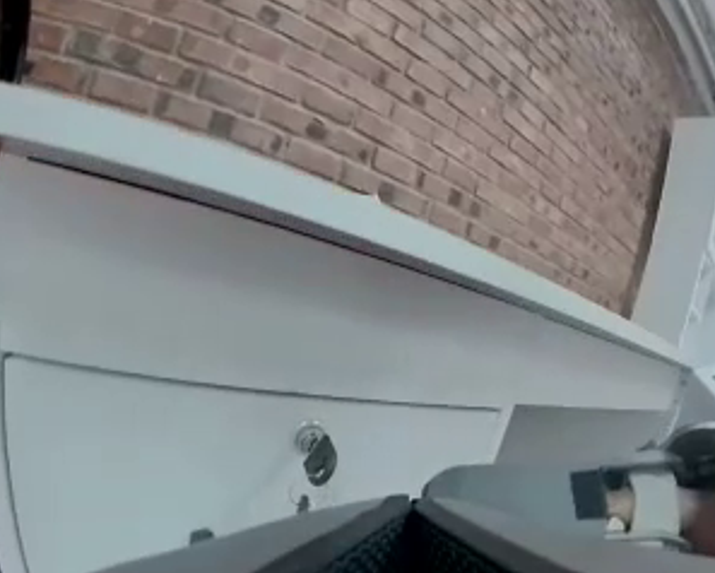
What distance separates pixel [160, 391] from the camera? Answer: Roughly 0.158m from the viewpoint.
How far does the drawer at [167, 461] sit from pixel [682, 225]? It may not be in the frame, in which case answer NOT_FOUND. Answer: Somewhere around 1.917m.
